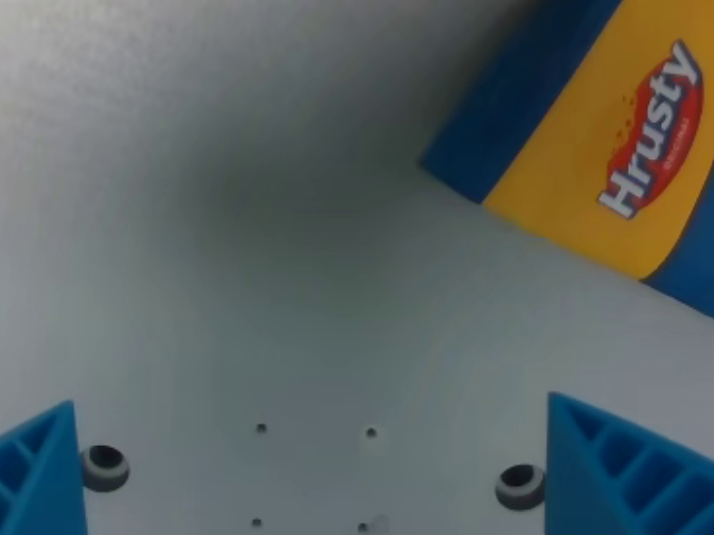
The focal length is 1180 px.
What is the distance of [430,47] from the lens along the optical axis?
344 mm

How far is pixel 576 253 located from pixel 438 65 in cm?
7.3

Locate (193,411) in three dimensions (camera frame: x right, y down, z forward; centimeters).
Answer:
(-5.3, 4.7, 37.8)

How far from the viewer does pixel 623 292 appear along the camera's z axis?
373 mm

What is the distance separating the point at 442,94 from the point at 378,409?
0.338 ft

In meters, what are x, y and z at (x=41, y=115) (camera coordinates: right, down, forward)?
(-0.092, -0.044, 0.344)

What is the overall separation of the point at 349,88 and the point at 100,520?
166mm

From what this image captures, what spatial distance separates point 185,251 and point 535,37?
0.398 ft

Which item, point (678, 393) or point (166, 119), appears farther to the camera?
point (678, 393)

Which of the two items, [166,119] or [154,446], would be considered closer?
[166,119]

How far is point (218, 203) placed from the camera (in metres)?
0.36

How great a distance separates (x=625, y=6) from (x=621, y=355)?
11.8cm

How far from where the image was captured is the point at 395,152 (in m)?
0.35

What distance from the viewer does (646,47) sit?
315 millimetres

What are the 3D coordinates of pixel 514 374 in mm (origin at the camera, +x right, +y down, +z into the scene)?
(51, 34, 380)

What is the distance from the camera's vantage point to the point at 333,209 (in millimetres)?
358

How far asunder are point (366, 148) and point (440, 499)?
0.402 ft

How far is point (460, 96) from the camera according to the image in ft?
1.15

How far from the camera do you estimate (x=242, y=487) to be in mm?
388

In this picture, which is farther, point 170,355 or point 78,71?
point 170,355

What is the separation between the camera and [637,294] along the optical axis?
373mm
